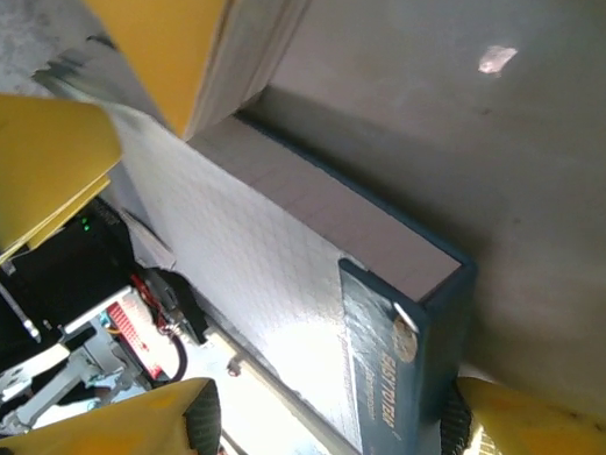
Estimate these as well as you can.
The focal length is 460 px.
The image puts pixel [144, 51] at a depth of 3 in.
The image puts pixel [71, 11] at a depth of 6 in.
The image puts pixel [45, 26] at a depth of 7 in.
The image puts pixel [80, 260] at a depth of 12 in.
